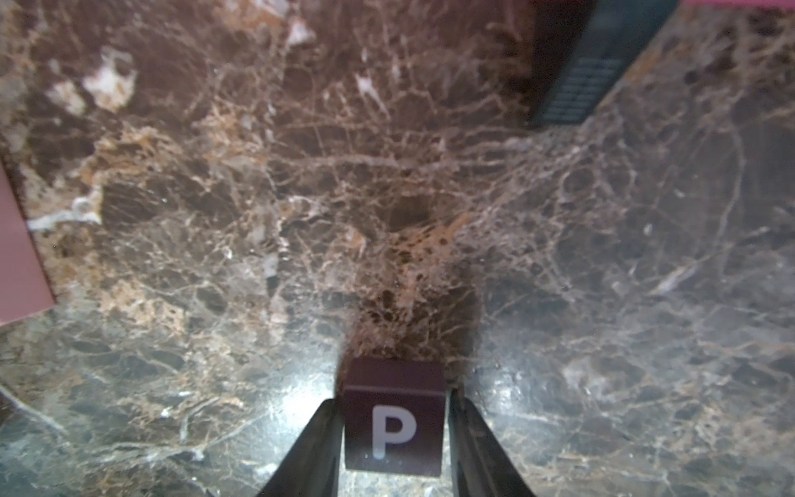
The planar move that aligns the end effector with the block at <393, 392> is 0.1 cm left and 1.9 cm up.
